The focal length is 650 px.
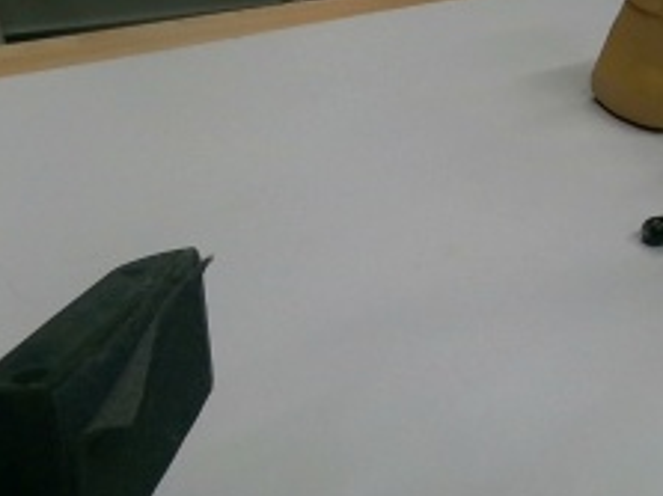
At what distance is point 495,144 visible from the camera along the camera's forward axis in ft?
1.086

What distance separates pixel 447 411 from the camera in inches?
7.80

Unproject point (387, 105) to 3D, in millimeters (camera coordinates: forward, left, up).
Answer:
(362, -33, 80)

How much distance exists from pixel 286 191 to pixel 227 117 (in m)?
0.076

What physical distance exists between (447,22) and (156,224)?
0.300 metres

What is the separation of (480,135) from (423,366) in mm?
168

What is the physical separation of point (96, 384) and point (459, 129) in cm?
29.6

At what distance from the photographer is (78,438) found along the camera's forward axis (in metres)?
0.068

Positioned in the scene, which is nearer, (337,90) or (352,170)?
(352,170)

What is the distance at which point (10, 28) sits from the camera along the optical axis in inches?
62.33

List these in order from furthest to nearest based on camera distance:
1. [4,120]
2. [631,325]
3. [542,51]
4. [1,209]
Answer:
[542,51] → [4,120] → [1,209] → [631,325]

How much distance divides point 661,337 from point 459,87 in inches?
8.31

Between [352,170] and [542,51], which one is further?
[542,51]

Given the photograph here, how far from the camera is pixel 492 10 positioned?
498mm

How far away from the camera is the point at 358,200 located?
0.944 feet

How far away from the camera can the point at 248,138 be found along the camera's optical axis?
0.327 metres

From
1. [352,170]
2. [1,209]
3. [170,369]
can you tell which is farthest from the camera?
[352,170]

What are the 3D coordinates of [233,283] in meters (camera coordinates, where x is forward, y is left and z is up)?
(0.244, 0.035, -0.013)

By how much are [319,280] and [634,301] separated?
4.79 inches

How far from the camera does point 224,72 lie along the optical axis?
0.387 meters

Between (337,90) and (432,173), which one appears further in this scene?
(337,90)

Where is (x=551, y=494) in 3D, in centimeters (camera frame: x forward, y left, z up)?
(17.5, -6.2, -7.0)

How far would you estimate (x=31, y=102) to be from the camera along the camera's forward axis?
0.349 metres
